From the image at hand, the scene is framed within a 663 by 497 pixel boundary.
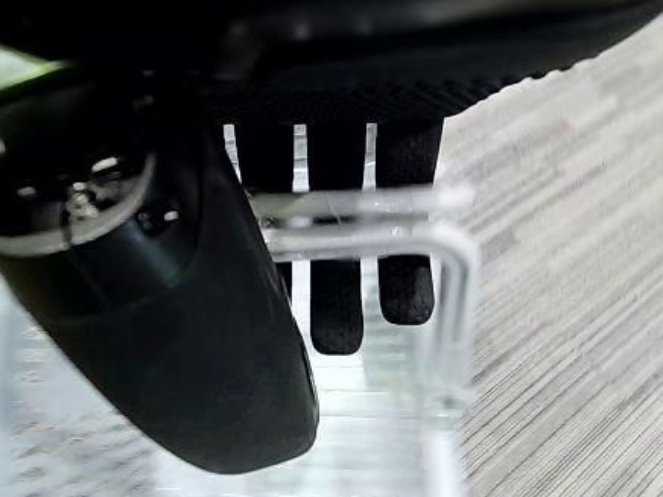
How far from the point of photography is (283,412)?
0.249 feet

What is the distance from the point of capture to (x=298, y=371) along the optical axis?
0.075 m

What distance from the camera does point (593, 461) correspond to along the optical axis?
23.86 inches

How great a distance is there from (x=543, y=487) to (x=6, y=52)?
69.3 cm

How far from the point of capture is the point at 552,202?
0.793 metres

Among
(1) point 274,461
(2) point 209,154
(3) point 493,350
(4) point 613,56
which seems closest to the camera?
(2) point 209,154

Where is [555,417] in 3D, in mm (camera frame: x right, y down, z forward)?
(298, 226, 626)

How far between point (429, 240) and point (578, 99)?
0.988 meters

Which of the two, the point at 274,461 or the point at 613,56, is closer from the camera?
the point at 274,461

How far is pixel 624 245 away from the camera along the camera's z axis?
759 millimetres

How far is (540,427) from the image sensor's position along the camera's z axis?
2.027 ft

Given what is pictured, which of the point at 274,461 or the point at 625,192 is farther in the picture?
the point at 625,192

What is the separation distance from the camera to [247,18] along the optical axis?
0.158 feet

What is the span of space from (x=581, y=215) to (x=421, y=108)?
2.659 feet

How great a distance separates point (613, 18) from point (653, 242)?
0.854m

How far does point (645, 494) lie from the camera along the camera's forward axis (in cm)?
59.6

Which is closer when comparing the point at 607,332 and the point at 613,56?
the point at 607,332

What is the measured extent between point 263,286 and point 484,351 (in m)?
0.652

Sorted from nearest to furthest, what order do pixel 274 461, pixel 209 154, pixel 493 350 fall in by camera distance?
pixel 209 154 → pixel 274 461 → pixel 493 350

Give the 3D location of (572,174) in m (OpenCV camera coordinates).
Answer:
(0.413, -0.128, 0.827)

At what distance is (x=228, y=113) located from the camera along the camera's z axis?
63 millimetres

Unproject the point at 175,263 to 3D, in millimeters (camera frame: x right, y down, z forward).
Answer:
(-18, 2, 50)

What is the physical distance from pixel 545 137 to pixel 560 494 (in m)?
0.592
